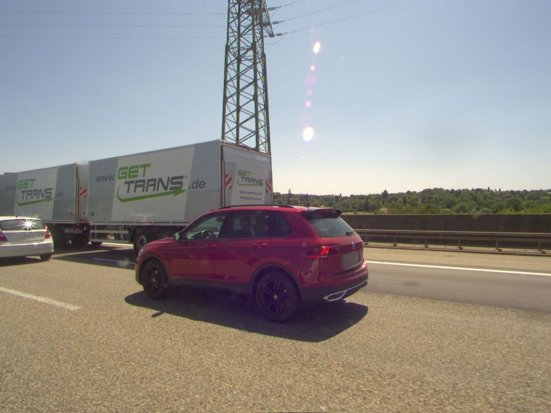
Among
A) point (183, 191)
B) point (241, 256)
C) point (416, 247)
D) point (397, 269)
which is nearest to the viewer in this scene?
point (241, 256)

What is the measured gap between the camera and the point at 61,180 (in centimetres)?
1565

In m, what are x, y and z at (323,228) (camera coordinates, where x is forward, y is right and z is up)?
(4.68, 0.67, -0.29)

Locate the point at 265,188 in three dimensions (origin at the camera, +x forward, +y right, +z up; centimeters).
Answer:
(1186, -34, 60)

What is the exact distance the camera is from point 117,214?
13224 mm

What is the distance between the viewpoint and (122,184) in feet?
42.7

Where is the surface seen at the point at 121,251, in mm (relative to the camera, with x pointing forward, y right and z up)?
(14576, -6465, -1807)

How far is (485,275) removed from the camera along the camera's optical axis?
810 centimetres

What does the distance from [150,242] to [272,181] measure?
247 inches

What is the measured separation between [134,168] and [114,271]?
4509 millimetres

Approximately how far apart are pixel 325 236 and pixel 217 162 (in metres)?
6.56

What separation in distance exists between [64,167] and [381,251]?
561 inches

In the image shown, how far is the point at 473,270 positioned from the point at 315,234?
6934mm

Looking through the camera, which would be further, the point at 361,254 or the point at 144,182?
the point at 144,182

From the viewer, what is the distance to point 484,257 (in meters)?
11.4

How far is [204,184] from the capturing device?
1063 centimetres

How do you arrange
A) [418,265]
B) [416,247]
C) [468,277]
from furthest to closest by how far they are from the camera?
[416,247] > [418,265] > [468,277]

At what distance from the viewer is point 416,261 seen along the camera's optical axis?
419 inches

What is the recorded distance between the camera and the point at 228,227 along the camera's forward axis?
5.47 m

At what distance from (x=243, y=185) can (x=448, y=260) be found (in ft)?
23.6

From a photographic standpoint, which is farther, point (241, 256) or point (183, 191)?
point (183, 191)

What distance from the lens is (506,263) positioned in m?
9.96

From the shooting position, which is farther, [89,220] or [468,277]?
[89,220]
